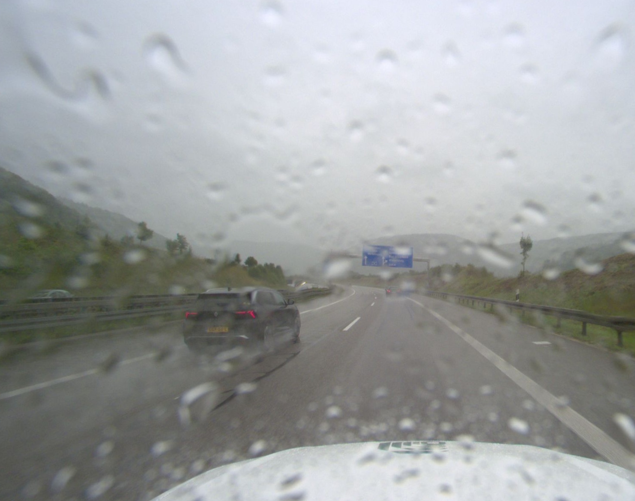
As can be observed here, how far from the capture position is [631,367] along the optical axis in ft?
19.7

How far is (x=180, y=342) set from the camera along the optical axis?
833cm

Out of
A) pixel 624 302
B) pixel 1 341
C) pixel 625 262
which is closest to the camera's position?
pixel 1 341

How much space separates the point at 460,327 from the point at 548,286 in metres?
15.4

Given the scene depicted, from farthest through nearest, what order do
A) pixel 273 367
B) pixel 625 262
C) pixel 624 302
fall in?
pixel 625 262 → pixel 624 302 → pixel 273 367

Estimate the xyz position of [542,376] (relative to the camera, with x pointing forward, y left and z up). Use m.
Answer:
(5.83, -3.55, -1.96)

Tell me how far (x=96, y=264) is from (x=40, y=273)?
9467mm

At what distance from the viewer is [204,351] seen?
8.35 meters

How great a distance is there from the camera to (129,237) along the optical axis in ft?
276

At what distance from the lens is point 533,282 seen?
29.5m

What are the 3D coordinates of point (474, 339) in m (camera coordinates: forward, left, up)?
(10.43, -4.24, -2.35)

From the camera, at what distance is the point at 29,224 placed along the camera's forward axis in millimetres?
63576

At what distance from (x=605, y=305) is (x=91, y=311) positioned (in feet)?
66.0

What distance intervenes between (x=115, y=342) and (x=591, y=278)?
22.4m

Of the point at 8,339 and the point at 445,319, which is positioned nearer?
the point at 8,339

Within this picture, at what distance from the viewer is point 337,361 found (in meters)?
8.26

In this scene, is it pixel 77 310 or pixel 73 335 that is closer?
pixel 73 335

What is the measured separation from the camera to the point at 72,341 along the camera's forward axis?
15328 millimetres

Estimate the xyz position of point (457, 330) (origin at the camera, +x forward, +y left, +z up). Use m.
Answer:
(12.84, -4.65, -2.56)

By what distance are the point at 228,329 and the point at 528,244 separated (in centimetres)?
3247

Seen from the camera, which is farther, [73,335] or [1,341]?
[73,335]

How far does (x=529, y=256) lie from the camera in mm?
33693

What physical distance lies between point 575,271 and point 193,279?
24969 mm
